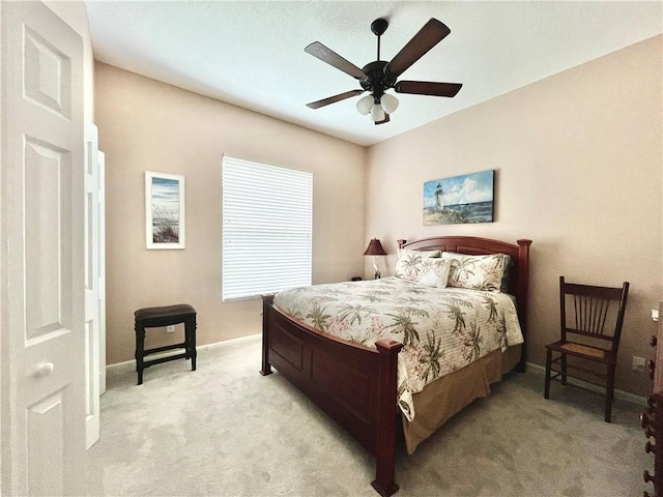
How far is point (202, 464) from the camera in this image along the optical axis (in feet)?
5.40

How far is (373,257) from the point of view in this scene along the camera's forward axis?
4.81 metres

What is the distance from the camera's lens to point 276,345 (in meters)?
2.63

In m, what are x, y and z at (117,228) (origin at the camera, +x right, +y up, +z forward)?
(-2.15, 0.20, 2.77)

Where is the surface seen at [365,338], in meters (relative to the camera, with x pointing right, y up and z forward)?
(0.21, -0.55, 1.71)

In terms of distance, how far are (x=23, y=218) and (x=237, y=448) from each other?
1680 mm

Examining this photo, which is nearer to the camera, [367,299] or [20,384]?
[20,384]

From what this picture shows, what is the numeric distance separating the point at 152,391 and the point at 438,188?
12.7 ft

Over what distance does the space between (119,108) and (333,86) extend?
7.13 feet

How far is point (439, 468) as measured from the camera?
163 centimetres

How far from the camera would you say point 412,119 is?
3.80 m

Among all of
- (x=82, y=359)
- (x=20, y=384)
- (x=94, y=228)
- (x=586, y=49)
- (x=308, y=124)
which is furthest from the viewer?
(x=308, y=124)

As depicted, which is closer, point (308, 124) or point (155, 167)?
point (155, 167)

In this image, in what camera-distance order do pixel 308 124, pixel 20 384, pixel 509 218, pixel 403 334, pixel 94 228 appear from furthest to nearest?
pixel 308 124 → pixel 509 218 → pixel 94 228 → pixel 403 334 → pixel 20 384

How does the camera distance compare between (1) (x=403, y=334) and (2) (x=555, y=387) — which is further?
(2) (x=555, y=387)

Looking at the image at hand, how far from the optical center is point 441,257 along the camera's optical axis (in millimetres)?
3357

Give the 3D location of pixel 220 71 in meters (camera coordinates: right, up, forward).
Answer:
(-1.12, 1.78, 2.78)

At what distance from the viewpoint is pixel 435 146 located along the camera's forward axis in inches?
150

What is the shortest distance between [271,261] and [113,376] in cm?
204

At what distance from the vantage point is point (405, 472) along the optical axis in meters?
1.60

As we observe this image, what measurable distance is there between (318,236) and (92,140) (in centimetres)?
289

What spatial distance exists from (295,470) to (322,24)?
3088 millimetres

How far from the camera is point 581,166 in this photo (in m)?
2.60
